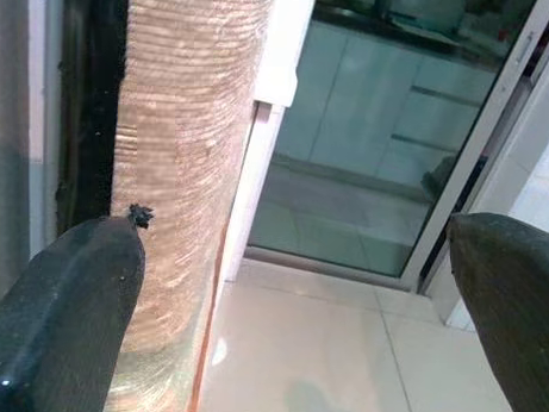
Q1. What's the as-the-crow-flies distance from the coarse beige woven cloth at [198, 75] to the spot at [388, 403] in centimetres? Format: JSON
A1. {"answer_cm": 122.0}

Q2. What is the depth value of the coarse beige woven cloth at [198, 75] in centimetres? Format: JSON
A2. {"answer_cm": 9.7}

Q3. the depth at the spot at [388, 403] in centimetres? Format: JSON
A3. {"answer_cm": 117.7}

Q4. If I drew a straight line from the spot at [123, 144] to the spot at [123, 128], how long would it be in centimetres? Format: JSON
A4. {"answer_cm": 0.4}

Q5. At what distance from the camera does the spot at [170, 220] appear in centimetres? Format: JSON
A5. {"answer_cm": 11.5}

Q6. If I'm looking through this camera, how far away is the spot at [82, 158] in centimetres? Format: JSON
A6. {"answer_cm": 9.8}

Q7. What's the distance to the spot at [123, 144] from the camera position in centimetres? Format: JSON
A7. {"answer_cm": 9.9}

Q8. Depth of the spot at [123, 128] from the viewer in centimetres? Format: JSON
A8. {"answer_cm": 9.8}

